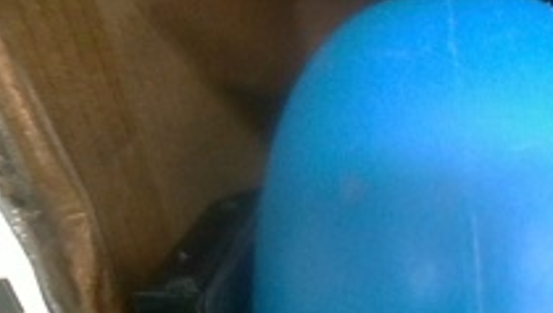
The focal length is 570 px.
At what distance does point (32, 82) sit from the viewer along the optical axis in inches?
2.78

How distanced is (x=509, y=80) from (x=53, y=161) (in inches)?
2.11

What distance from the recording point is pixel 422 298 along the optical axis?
0.198ft

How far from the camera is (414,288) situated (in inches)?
2.40

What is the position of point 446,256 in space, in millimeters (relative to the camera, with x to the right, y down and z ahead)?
(19, 11, 60)

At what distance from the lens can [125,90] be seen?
86 millimetres

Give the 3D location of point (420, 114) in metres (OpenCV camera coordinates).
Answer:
(0.017, -0.005, 0.066)

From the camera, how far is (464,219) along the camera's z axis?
0.198 feet

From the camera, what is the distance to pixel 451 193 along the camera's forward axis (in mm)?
62

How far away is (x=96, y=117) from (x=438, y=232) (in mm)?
47

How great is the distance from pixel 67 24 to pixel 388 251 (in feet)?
0.161

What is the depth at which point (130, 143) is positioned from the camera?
3.02 inches

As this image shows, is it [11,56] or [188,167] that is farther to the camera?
[188,167]

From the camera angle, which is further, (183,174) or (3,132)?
(183,174)

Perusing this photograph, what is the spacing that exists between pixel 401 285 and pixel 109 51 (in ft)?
0.174

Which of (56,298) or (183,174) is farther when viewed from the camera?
(183,174)

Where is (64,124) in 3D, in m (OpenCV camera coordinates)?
(-0.025, -0.003, 0.074)

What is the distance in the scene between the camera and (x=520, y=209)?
0.060 m

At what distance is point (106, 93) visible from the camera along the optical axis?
84mm

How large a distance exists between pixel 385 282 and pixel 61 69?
0.047 m
